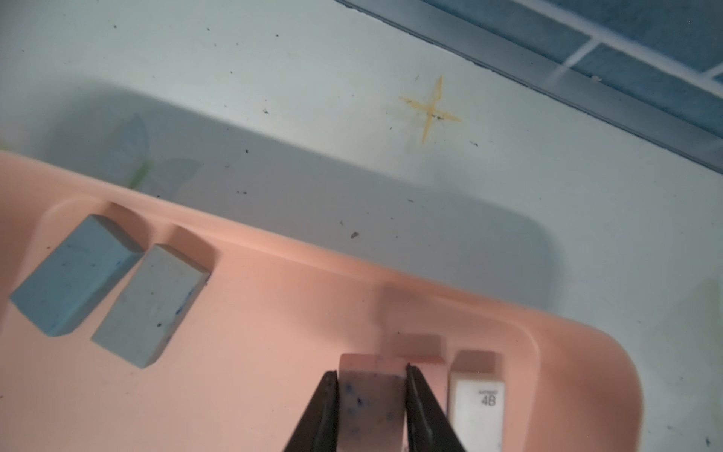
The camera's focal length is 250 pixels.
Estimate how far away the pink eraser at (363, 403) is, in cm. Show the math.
Physical size ≈ 2.1 cm
Endpoints: (339, 402), (404, 405)
Size in the image = √((404 - 339)² + (405 - 402)²) = 65 px
Depth = focal length · physical size / size in the image = 250 · 2.1 / 65 = 8.1 cm
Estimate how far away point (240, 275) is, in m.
0.126
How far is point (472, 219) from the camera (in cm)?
14.2
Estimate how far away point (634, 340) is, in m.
0.145
